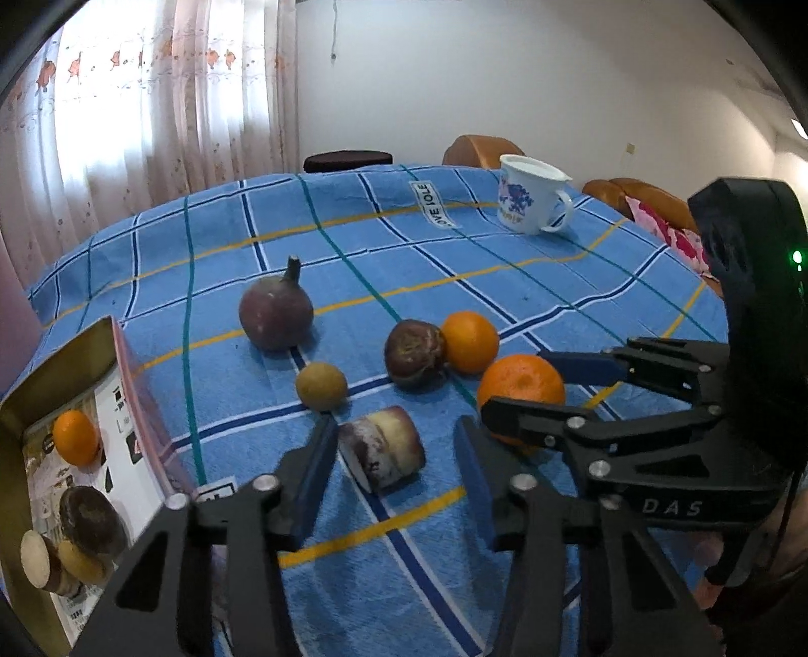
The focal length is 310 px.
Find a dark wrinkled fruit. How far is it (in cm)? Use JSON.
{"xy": [414, 354], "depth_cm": 16.9}
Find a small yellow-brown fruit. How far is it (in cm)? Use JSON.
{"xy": [322, 385], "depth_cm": 15.5}
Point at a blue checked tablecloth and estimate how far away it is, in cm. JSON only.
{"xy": [505, 263], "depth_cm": 30.0}
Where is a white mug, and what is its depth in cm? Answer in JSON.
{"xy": [533, 195], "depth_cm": 33.8}
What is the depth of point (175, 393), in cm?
16.1
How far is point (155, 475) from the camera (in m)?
0.08
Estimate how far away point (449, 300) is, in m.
0.24
